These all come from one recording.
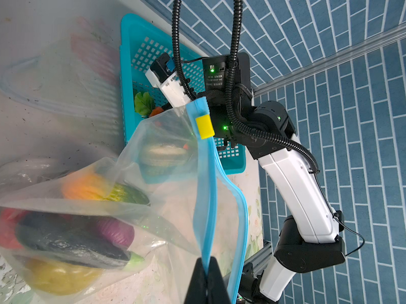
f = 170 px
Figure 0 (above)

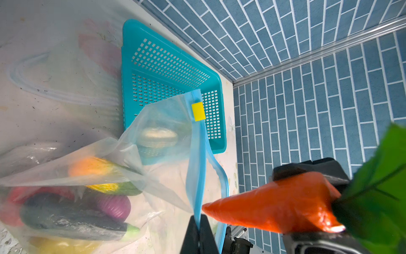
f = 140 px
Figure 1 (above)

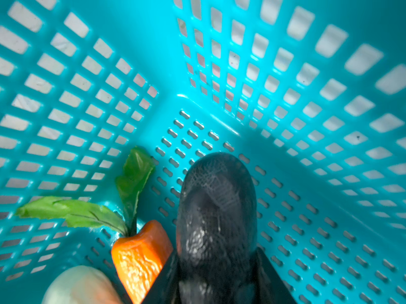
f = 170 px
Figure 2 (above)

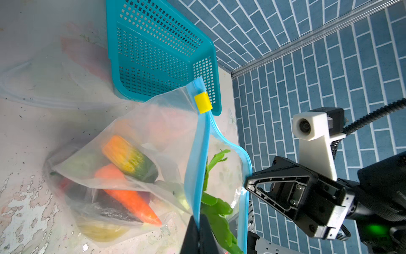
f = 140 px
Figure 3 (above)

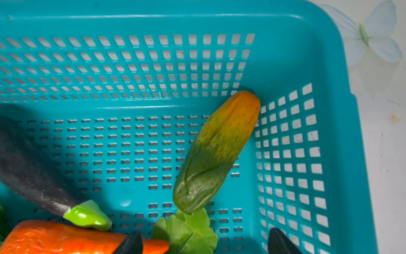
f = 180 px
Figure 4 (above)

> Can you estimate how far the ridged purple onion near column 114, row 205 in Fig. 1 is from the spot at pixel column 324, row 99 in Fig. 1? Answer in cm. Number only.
87
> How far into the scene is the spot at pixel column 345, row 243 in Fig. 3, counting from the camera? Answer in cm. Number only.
57
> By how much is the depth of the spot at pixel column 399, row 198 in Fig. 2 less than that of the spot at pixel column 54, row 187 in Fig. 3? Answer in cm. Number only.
18
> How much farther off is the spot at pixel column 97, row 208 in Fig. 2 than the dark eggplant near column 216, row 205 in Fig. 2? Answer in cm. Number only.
5
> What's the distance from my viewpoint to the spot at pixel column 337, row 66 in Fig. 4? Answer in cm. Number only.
12
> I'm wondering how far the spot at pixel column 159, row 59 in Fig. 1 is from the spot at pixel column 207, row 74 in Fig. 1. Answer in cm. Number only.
17
